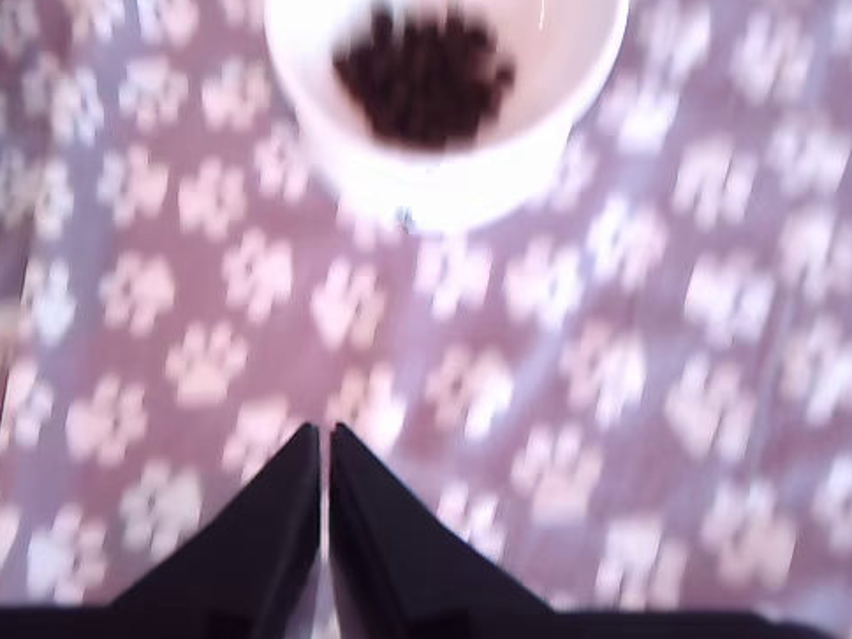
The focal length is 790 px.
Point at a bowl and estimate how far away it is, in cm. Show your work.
Pixel: (564, 13)
Endpoints: (268, 44), (620, 44)
Size in pixels = 620 - 268 = 352 px
Physical size: about 12.5 cm
Distance from the camera = focal length * physical size / size in pixels = 790 * 12.5 / 352 = 28.1 cm
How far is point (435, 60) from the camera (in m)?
0.316
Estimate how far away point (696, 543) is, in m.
0.289
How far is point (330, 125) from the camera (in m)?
0.293
